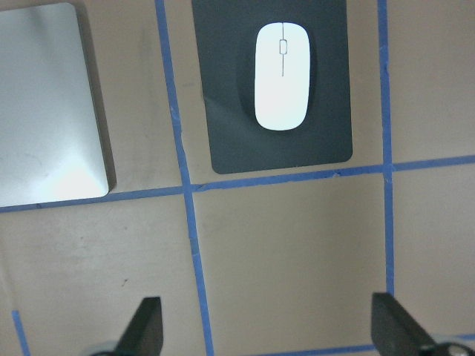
You point straight at the mouse at pixel (282, 73) after moving 0.031 m right and 0.146 m up.
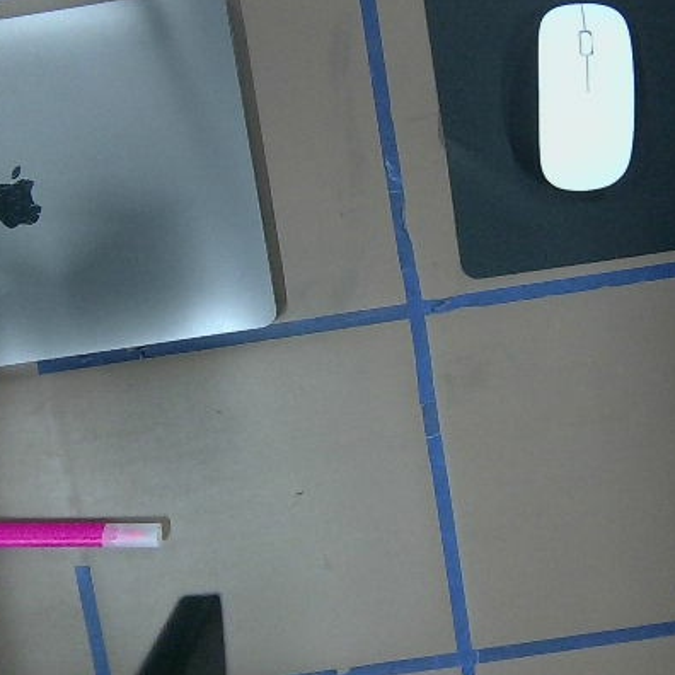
You point straight at the mouse at pixel (587, 99) after moving 0.097 m right and 0.159 m up.
